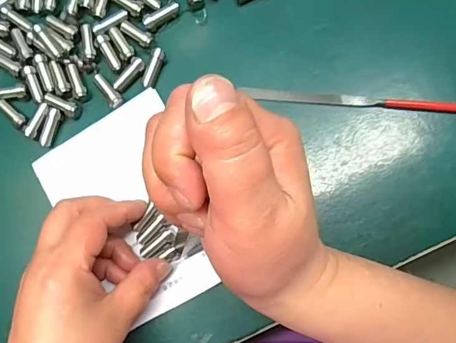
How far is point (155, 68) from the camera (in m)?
0.296
